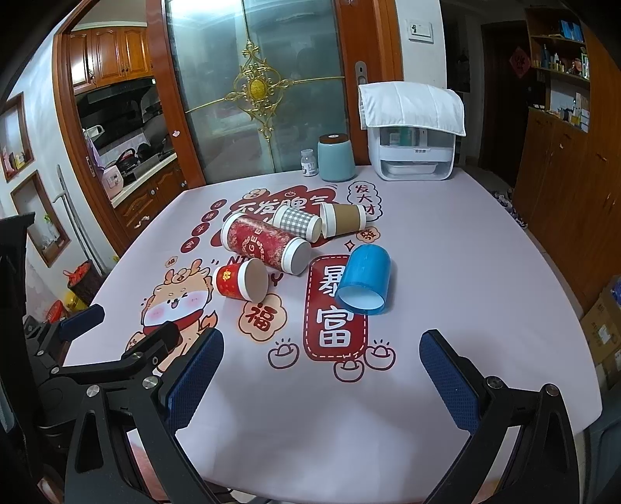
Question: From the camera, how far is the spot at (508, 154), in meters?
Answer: About 1.922 meters from the camera.

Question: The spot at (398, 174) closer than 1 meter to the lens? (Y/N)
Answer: Y

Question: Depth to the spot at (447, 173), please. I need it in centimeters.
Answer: I'd say 63.6 centimeters.

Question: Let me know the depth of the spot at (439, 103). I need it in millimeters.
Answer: 480 millimeters or so.

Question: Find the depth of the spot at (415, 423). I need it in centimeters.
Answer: Looks like 22.3 centimeters.

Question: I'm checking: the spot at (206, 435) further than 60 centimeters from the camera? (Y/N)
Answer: N

